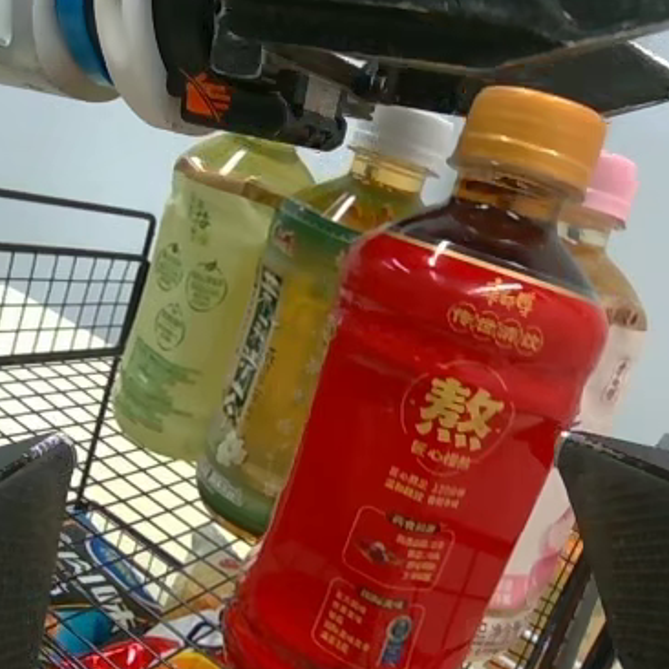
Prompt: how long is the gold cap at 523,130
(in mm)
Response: 24

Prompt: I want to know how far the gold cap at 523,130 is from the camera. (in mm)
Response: 126

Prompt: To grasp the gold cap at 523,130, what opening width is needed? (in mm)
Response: 14

